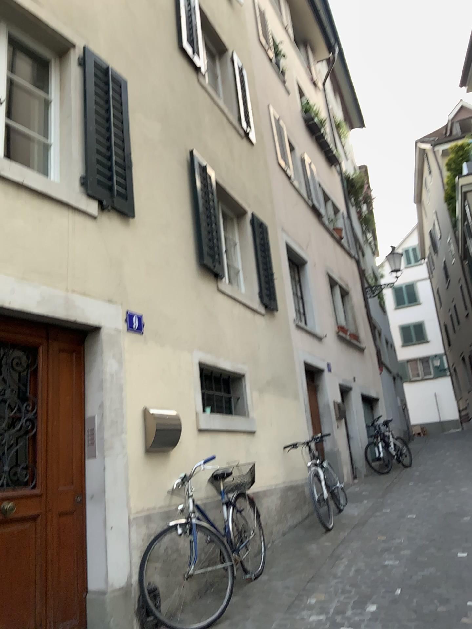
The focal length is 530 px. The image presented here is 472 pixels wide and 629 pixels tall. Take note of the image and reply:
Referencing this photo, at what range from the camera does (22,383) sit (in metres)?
3.38

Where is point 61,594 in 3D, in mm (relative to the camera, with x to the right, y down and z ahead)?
(-1075, 1727, 3229)

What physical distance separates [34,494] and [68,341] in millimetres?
1050

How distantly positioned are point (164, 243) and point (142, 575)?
9.01ft

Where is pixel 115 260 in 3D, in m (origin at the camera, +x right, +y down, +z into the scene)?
(-0.95, -0.41, 4.11)

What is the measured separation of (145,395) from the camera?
407 centimetres

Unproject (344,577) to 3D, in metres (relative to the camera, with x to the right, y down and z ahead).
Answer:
(0.85, 2.10, 4.17)

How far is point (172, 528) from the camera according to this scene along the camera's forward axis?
372cm

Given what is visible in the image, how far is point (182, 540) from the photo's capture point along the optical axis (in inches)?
153

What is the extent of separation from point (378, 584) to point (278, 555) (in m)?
1.26

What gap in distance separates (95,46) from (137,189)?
1242 millimetres

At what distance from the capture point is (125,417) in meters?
3.81

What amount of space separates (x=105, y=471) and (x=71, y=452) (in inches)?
10.5

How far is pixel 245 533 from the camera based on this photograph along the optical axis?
14.9 ft

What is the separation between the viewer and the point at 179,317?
15.9 ft

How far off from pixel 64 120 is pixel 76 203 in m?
0.81

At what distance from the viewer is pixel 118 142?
4.38m

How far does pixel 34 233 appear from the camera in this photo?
3471 mm
